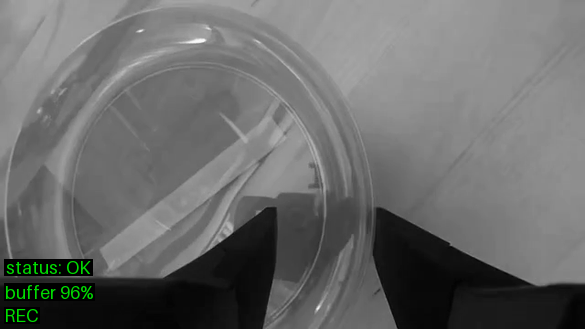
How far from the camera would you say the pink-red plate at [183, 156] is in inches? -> 5.2
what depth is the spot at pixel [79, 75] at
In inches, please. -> 5.6
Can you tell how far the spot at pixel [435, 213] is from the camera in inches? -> 4.5
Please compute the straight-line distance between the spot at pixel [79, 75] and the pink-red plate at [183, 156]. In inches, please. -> 2.7
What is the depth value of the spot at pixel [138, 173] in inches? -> 5.4
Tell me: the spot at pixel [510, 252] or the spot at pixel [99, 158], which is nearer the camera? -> spot at pixel [510, 252]
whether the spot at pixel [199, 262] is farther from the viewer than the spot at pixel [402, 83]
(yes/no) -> No.
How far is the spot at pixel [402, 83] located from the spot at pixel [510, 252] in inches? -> 3.0
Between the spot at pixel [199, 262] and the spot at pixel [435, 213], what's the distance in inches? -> 3.5
